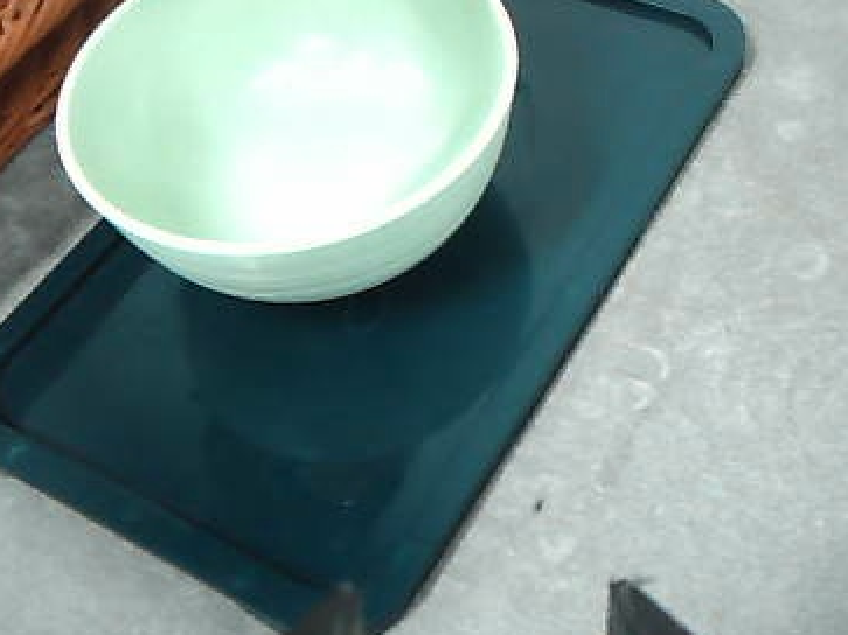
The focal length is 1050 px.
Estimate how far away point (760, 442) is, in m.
0.298
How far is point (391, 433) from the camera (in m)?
0.305
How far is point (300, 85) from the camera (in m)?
0.358
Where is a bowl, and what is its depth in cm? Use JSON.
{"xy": [286, 113], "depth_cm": 35.8}
